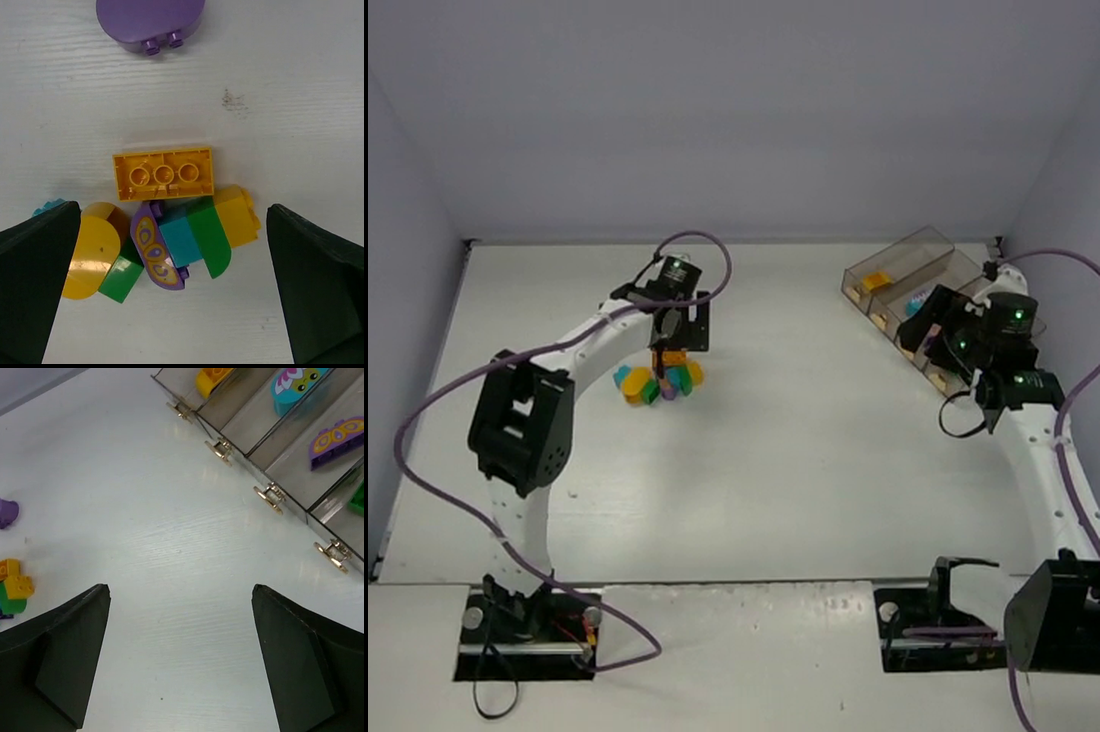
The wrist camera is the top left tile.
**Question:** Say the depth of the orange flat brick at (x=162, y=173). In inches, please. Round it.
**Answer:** 8 in

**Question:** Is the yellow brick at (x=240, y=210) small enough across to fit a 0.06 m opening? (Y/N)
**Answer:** Y

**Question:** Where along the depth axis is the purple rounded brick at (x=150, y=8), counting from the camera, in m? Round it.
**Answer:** 0.18 m

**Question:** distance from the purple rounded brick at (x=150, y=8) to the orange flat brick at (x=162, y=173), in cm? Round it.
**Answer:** 10 cm

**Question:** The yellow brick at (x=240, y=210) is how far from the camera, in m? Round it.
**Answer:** 0.20 m

